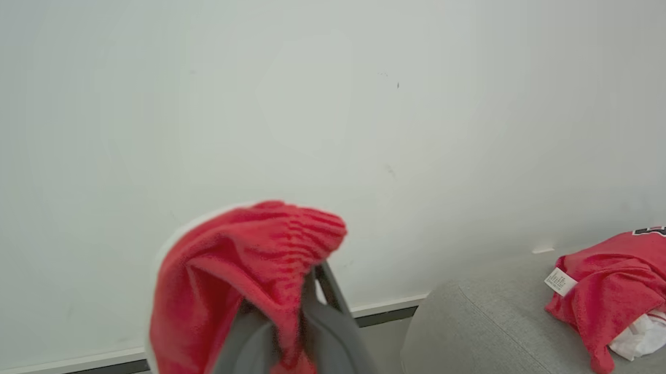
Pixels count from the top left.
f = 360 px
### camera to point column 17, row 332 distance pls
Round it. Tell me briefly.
Roughly 55 centimeters from the viewpoint.

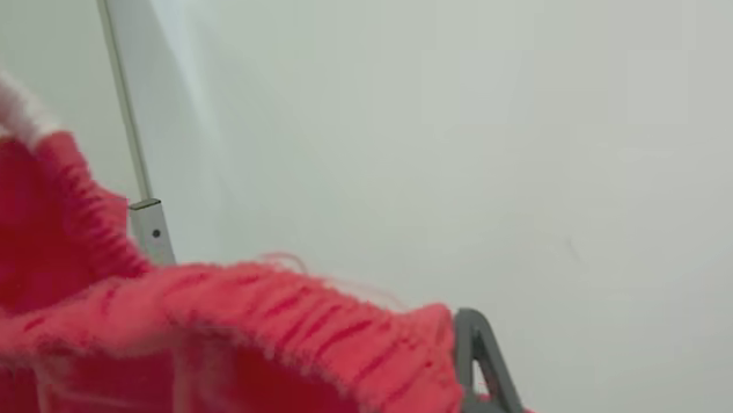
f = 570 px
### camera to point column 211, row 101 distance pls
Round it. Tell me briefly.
Roughly 97 centimeters from the viewpoint.

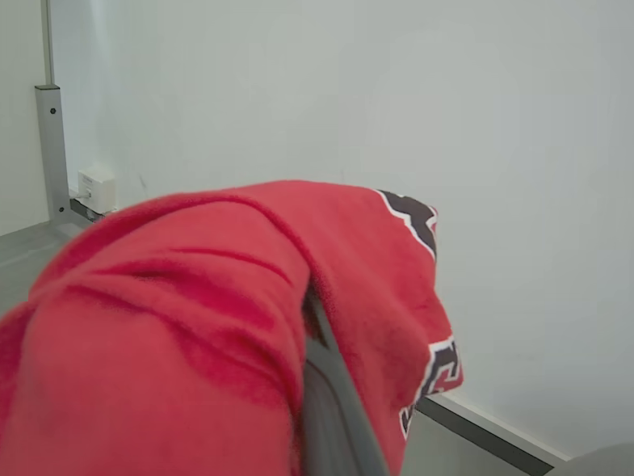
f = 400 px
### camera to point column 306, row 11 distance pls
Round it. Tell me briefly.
Roughly 51 centimeters from the viewpoint.

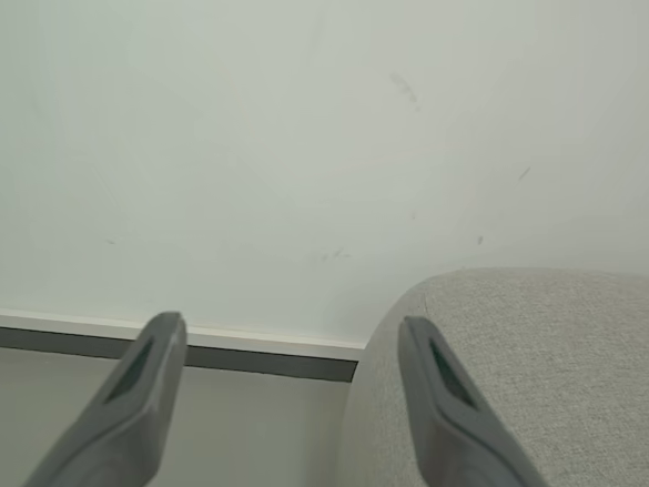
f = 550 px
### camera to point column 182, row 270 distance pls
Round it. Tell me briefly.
Roughly 73 centimeters from the viewpoint.

